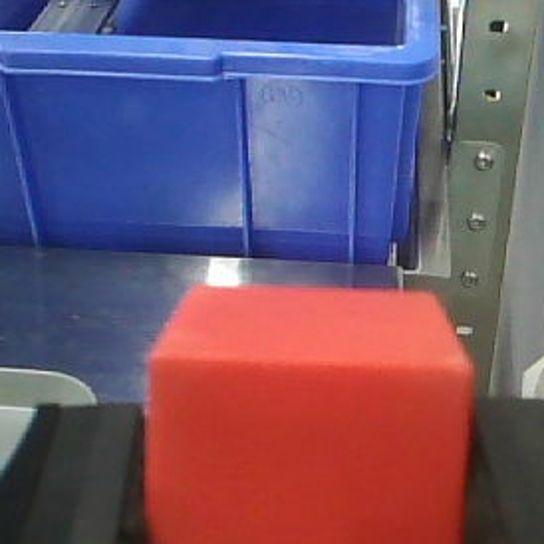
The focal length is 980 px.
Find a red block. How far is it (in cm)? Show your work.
Pixel: (308, 408)
Endpoints: (147, 462), (464, 480)
Apparent size = √((464 - 147)² + (480 - 462)²) = 318 px
True size ≈ 3.3 cm
Distance = focal length × true size / apparent size = 980 × 3.3 / 318 = 10.2 cm
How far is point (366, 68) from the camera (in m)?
0.505
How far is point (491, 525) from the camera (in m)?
0.098
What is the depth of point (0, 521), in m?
0.091
